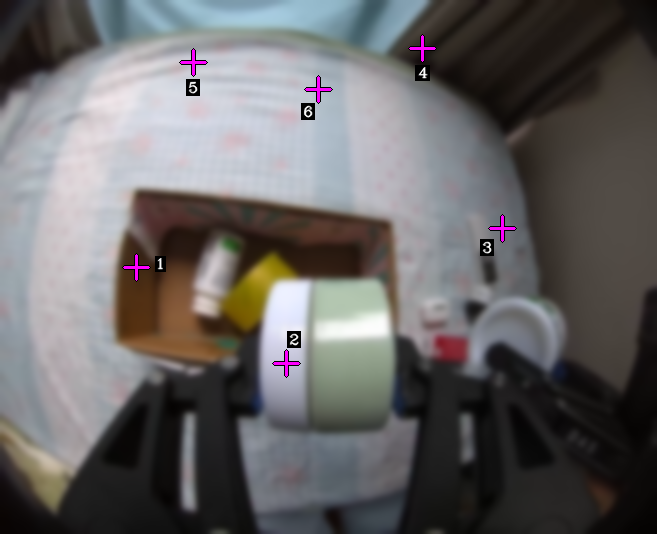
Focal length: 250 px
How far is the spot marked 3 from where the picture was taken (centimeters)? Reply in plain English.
The camera is 52 centimetres from the spot marked 3.
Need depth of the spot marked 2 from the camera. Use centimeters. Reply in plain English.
It's roughly 8 centimetres from the lens.
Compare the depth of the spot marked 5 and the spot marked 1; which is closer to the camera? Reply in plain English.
That would be the spot marked 1.
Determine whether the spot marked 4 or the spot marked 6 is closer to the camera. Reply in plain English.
Looks like the spot marked 6.
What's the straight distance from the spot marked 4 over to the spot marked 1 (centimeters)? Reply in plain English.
Looks like 87 centimetres.
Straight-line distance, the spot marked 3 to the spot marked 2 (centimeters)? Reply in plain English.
64 centimetres
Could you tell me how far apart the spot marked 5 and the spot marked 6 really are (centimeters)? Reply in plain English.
Best guess: 29 centimetres.
